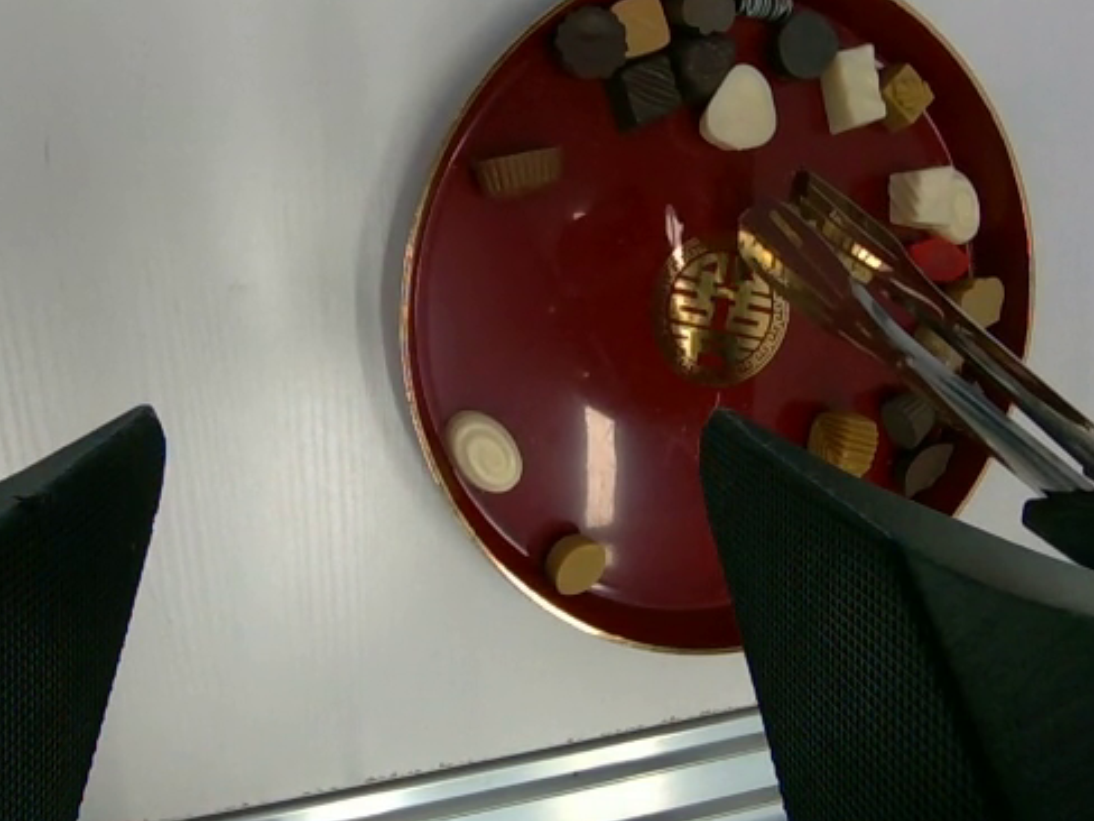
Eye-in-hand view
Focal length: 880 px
Locate the red round plate with one point. If something is missing from the image, reply "can't see it". Answer: (606, 321)
Is the breadth of the chocolate at (738, 106) smaller than 15 millimeters? If something is missing from the image, reply "can't see it". Answer: No.
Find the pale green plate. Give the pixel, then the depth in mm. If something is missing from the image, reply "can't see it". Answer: can't see it
